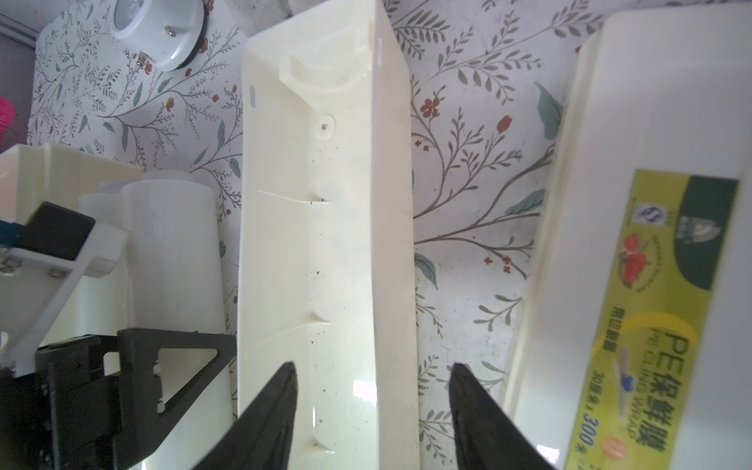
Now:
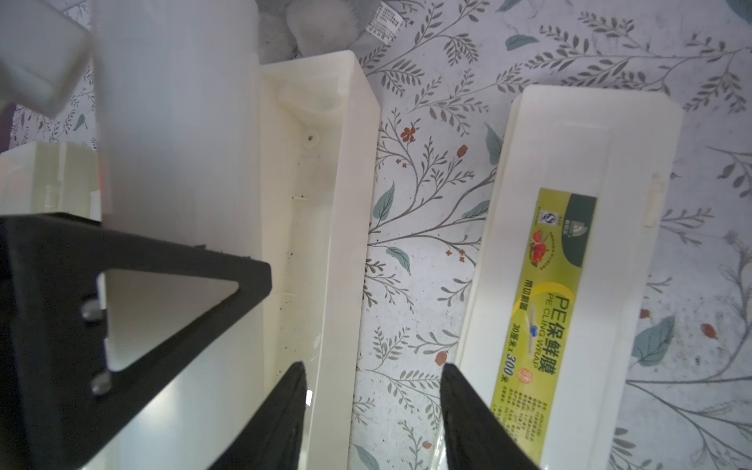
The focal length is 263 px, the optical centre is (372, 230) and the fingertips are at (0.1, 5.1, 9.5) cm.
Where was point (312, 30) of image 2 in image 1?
out of view
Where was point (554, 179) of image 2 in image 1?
[660, 156]
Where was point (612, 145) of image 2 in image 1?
out of view
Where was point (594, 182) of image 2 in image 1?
[731, 157]
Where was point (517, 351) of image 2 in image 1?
[600, 411]
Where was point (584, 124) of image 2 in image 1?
[713, 64]
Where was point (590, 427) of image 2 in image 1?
out of view
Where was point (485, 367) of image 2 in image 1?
[549, 430]
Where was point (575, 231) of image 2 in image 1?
[698, 233]
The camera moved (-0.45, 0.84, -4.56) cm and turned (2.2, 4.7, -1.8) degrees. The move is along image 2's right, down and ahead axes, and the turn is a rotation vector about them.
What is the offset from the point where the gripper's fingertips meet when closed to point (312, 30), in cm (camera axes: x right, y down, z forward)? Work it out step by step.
Same point in image 1: out of view, so can't triangulate
Estimated depth ~ 22.8 cm
Right of the camera ~ -5.2 cm
Down from the camera ~ -16.1 cm
Offset = (right, down, depth) - fingertips = (-5.2, -16.1, 22.8) - (0.1, 5.1, 9.5) = (-5.3, -21.2, 13.3) cm
Between the fingers? no
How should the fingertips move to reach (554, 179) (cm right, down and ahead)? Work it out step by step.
Same point in image 1: (660, 156)
Lens distortion: small
Corrected for the turn = (660, 156) rotated by (-2.2, -4.7, 1.8) degrees = (616, 180)
Shift in x = 616 - 554 = 62 px
Pixels from centre = 616 - 372 = 244 px
Depth = (focal length * move right - pixels from centre * move ahead) / shift = (263 * (-0.45) - 244 * (-4.56)) / 62 = (-118.35 - (-1112.64)) / 62 = 994.29 / 62 = 16.0 cm
Right of the camera ~ 11.1 cm
Down from the camera ~ -2.8 cm
Offset = (right, down, depth) - fingertips = (11.1, -2.8, 16.0) - (0.1, 5.1, 9.5) = (11.0, -7.9, 6.5) cm
Between the fingers? no
